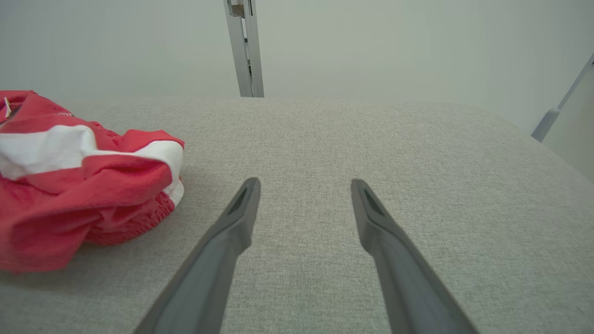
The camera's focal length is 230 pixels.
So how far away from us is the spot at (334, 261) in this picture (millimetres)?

167 mm

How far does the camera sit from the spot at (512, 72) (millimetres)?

645 mm

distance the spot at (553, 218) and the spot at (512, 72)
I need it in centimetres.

67.8 cm

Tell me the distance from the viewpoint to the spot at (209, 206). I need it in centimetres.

20.5 cm

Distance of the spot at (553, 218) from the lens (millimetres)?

197 mm

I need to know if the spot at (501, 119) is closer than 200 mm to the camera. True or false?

false

